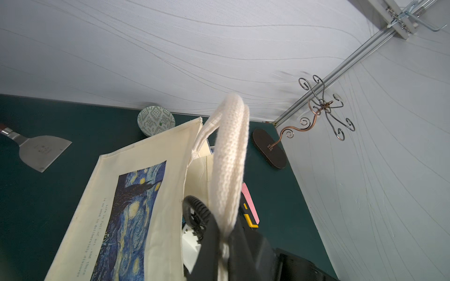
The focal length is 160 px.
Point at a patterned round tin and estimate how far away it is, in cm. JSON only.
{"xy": [155, 120], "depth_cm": 55.5}
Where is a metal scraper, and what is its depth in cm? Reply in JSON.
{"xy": [38, 150], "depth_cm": 40.1}
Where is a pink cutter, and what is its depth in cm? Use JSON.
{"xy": [250, 204], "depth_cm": 58.1}
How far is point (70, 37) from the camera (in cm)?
35.9
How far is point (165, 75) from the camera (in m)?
0.51
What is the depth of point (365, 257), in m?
0.59
